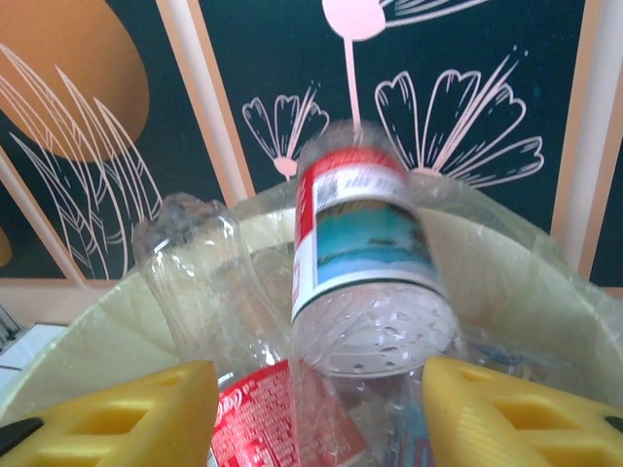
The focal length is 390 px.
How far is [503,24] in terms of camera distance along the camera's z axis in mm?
298

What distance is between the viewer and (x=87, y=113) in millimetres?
445

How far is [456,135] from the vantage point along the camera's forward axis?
0.354m

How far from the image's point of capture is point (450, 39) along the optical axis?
313 millimetres

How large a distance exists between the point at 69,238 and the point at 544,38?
0.638 meters

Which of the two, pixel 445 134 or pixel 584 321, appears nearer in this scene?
pixel 584 321

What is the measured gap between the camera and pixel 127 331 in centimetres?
24.6

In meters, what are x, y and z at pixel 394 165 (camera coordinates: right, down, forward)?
(0.041, -0.035, 0.189)

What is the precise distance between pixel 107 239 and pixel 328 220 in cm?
50.3

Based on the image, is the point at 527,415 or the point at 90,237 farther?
the point at 90,237

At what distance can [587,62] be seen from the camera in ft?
0.978

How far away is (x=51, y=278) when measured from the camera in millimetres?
651

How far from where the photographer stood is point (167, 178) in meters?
0.468

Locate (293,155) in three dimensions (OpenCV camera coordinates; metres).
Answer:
(-0.019, -0.087, 0.407)

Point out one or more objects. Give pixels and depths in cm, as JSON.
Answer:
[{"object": "blue-labelled bottle", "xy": [365, 264], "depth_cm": 13.6}]

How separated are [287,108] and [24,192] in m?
0.428
